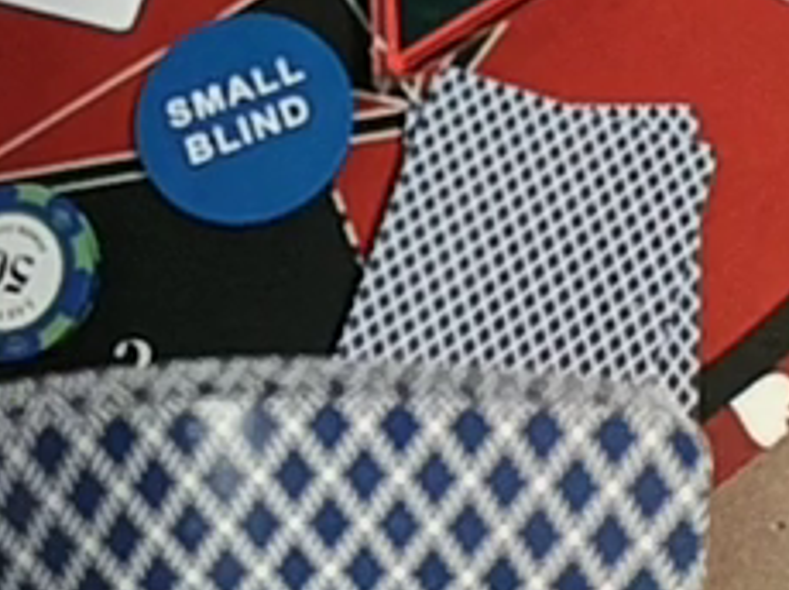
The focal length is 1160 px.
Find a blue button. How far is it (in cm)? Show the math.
Pixel: (241, 128)
Edges: (147, 170), (344, 72)
Size in pixels = sqrt((344 - 147)**2 + (170 - 72)**2) = 220 px
True size ~ 4.8 cm
Depth = focal length * true size / size in pixels = 1160 * 4.8 / 220 = 25.3 cm
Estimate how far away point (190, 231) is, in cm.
24.9
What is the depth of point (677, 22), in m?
0.238
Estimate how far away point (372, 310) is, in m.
0.232
